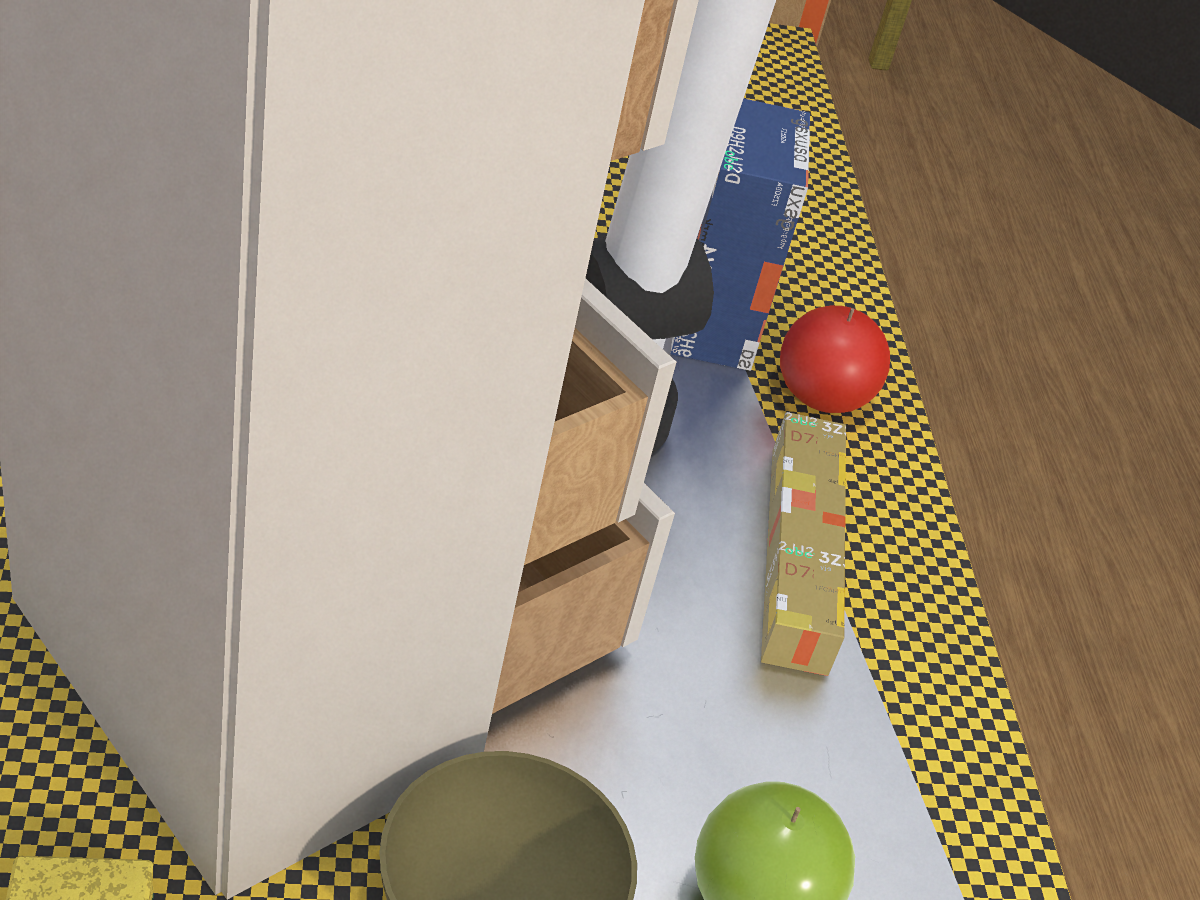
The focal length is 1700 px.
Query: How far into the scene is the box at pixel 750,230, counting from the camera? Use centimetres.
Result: 116.9 centimetres
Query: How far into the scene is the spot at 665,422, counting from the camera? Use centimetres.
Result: 114.9 centimetres
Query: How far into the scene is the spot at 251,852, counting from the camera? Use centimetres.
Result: 85.3 centimetres
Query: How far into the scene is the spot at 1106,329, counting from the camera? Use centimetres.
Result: 280.2 centimetres
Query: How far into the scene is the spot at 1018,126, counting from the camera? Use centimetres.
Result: 323.7 centimetres
